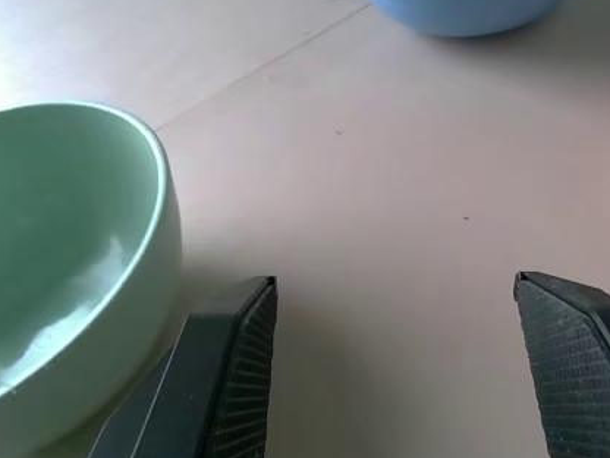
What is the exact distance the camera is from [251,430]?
0.253ft

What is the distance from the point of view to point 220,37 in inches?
13.90

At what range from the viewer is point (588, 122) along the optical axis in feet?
0.752

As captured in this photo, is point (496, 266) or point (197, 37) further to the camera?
point (197, 37)

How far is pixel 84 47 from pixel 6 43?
0.074 m

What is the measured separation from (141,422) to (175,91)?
10.96 inches

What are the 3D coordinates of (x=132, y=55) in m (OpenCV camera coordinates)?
(-0.105, -0.107, 0.364)

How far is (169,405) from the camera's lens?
66 mm

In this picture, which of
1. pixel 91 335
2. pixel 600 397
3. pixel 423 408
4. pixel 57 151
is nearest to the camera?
pixel 600 397

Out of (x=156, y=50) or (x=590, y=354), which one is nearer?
(x=590, y=354)

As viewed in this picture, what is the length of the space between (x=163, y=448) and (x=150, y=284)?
104 mm

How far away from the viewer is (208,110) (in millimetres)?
302

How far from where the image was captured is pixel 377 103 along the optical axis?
27.2 centimetres

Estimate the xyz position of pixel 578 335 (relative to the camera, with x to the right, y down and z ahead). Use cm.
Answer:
(3.7, 1.4, 7.5)

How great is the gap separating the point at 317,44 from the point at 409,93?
7.5cm

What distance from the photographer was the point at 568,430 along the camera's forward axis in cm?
7.9

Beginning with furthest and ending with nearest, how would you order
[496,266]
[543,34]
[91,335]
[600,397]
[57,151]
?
[543,34]
[57,151]
[496,266]
[91,335]
[600,397]

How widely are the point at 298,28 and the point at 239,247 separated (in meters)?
0.165

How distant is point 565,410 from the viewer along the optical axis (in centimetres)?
8.0

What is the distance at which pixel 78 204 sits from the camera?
0.239m

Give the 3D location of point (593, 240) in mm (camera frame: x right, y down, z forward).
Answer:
(99, 4, 192)

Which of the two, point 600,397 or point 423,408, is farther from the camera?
point 423,408

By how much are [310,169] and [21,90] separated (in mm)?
216
